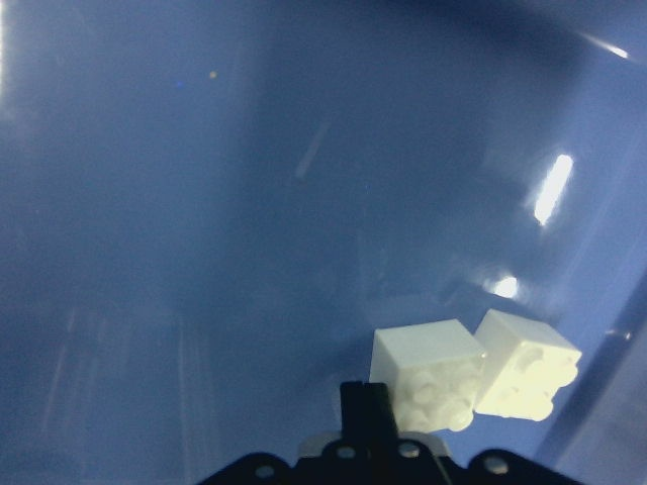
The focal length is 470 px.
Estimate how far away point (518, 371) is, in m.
0.16
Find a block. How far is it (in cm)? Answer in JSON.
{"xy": [428, 363], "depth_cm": 14.1}
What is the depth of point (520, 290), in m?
0.17
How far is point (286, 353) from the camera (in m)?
0.15
